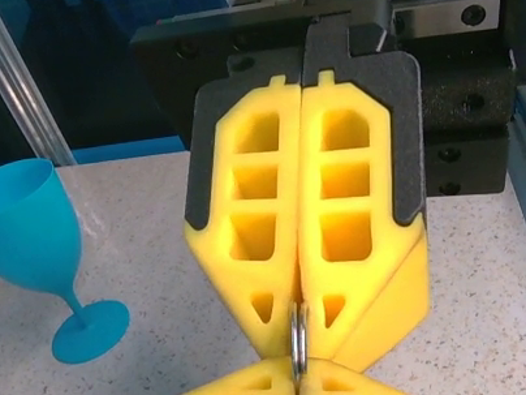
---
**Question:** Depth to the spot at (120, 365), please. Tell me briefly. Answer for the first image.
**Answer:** 443 millimeters from the camera.

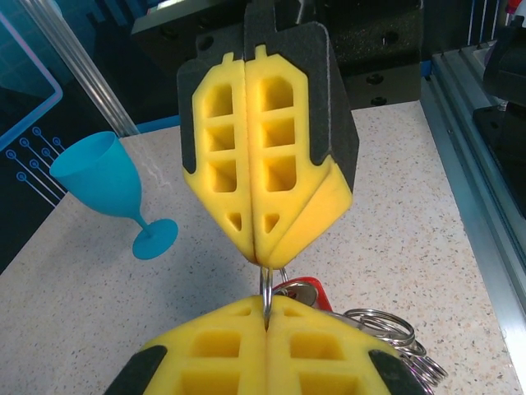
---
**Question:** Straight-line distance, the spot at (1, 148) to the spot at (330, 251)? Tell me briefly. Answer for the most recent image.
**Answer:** Looks like 599 millimeters.

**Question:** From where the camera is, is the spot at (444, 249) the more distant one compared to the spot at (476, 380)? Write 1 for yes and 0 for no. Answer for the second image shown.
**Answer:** 1

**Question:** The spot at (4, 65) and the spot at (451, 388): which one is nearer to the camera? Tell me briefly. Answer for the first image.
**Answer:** Looks like the spot at (451, 388).

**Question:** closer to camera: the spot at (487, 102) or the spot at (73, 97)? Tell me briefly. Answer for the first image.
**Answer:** The spot at (487, 102), by the look of it.

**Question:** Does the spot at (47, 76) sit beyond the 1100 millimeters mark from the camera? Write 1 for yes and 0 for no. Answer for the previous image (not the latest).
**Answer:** 0

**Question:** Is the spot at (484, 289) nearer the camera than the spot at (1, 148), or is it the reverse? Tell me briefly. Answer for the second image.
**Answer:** The nearer one is the spot at (484, 289).

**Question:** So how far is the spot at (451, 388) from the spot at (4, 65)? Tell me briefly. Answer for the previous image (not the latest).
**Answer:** The distance is about 752 millimeters.

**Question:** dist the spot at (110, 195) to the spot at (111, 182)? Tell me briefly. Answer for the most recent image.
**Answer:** About 17 millimeters apart.

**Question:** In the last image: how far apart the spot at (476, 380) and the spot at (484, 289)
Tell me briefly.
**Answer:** Around 80 millimeters, point to point.

